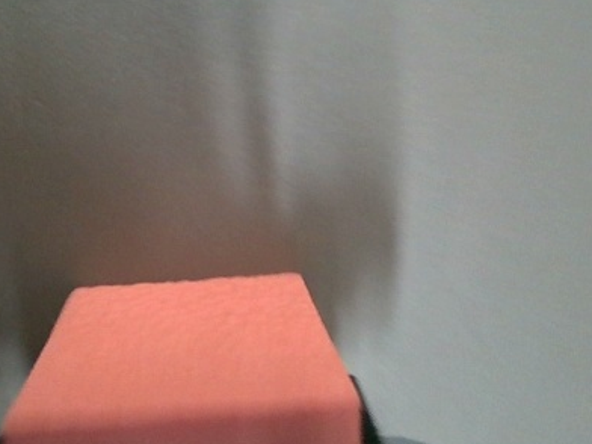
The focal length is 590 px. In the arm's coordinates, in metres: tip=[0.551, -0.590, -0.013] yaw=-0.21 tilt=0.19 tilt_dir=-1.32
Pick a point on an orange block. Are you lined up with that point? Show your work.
Orange block: at (181, 419)
Where the gripper would land: (202, 416)
Error right in the image ≈ -0.004 m
Error up in the image ≈ 0.042 m
Image right, in the arm's axes = (cos(yaw), sin(yaw)) = (cos(-0.21), sin(-0.21)) = (0.978, -0.208)
Image up, in the arm's axes = (-sin(yaw), cos(yaw)) = (0.208, 0.978)
Move = error right × image right + error up × image up = -0.004 × (0.978, -0.208) + 0.042 × (0.208, 0.978) = (0.005, 0.042) m
Target = tip + move = (0.551, -0.590) + (0.005, 0.042) = (0.556, -0.548) m
Length of the move = √(0.005² + 0.042²) = 0.042 m
Lined up (within 0.02 m)? 0.042 ≥ 0.02, so no
